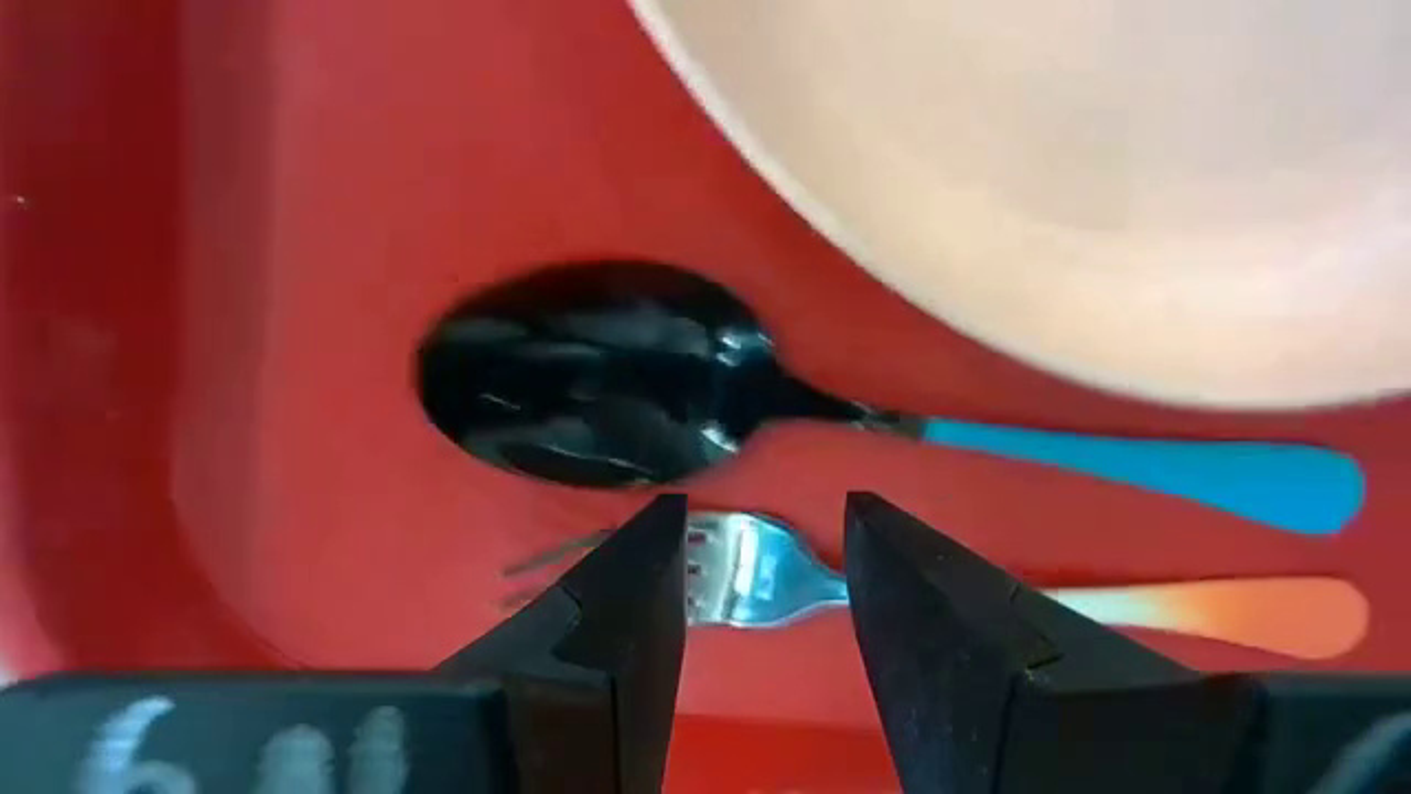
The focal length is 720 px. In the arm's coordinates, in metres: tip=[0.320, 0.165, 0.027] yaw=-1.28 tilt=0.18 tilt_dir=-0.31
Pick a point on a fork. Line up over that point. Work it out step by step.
Fork: pixel (761, 583)
Where the gripper would land: (744, 464)
Offset right in the image ≈ 0.003 m
Offset up in the image ≈ -0.025 m
Image right, in the arm's axes = (cos(yaw), sin(yaw)) = (cos(-1.28), sin(-1.28)) = (0.287, -0.958)
Image up, in the arm's axes = (-sin(yaw), cos(yaw)) = (0.958, 0.287)
Move = offset right × image right + offset up × image up = 0.003 × (0.287, -0.958) + (-0.025) × (0.958, 0.287) = (-0.023, -0.010) m
Target = tip + move = (0.320, 0.165) + (-0.023, -0.010) = (0.297, 0.155) m
Length of the move = √((-0.023)² + (-0.010)²) = 0.025 m
Lined up before the move (within 0.02 m)? 0.025 ≥ 0.02, so no
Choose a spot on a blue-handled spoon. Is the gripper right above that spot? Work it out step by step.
Blue-handled spoon: pixel (605, 378)
Where the gripper would land: (744, 464)
Offset right in the image ≈ -0.027 m
Offset up in the image ≈ 0.018 m
Image right, in the arm's axes = (cos(yaw), sin(yaw)) = (cos(-1.28), sin(-1.28)) = (0.287, -0.958)
Image up, in the arm's axes = (-sin(yaw), cos(yaw)) = (0.958, 0.287)
Move = offset right × image right + offset up × image up = -0.027 × (0.287, -0.958) + 0.018 × (0.958, 0.287) = (0.009, 0.031) m
Target = tip + move = (0.320, 0.165) + (0.009, 0.031) = (0.329, 0.196) m
Length of the move = √(0.009² + 0.031²) = 0.032 m
Lined up (within 0.02 m)? 0.032 ≥ 0.02, so no
